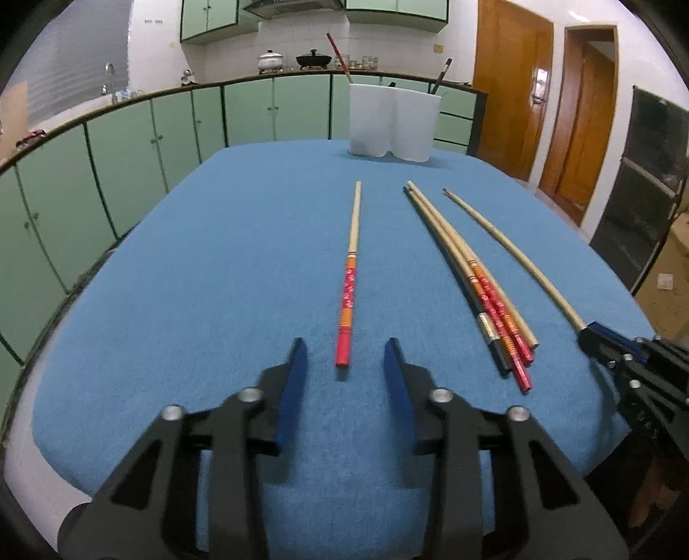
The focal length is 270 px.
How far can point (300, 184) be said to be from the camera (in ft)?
0.956

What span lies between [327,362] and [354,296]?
0.048 meters

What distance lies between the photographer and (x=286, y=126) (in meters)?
1.843

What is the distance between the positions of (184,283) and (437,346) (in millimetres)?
167

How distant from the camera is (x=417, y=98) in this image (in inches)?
12.85

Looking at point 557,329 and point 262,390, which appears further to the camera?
point 557,329

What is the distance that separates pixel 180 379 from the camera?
108 mm

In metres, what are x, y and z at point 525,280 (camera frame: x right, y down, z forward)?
(0.145, -0.002, 0.179)

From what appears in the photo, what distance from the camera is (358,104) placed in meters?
0.339

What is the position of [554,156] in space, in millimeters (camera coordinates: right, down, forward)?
(2223, -1345, 1909)

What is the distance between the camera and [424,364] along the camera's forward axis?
12.4 cm

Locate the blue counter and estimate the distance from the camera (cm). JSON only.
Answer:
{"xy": [215, 267], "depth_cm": 17.4}

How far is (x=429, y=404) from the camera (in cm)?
7.5

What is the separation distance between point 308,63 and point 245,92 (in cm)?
58.1

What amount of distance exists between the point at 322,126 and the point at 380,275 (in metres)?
2.069

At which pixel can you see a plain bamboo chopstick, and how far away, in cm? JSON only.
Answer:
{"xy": [517, 254], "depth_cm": 19.9}

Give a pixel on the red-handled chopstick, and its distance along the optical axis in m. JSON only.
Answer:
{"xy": [350, 284], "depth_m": 0.158}

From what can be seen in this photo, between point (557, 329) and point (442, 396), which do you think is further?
point (557, 329)

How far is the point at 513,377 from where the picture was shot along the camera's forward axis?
116 mm

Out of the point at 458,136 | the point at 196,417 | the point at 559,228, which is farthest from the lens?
the point at 458,136
